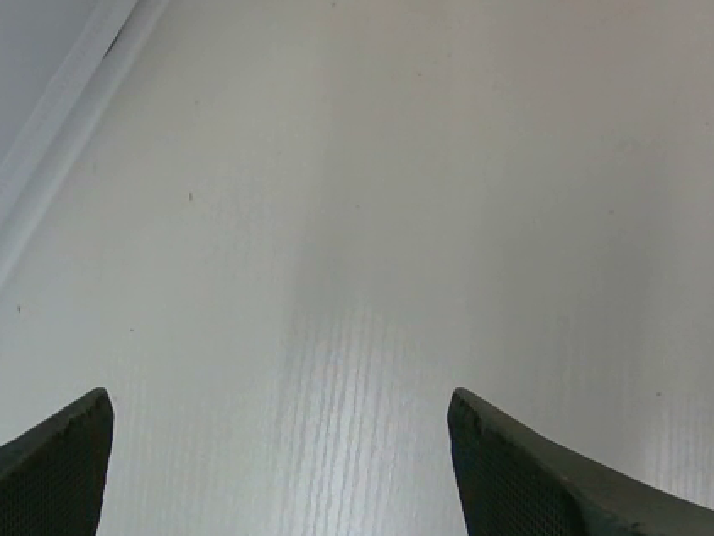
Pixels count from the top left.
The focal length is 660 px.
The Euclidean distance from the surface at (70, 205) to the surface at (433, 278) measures 19.7 cm.
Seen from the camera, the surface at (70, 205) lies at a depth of 33.5 cm.
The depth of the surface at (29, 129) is 30.7 cm.
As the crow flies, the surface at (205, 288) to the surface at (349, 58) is 11.9 cm.
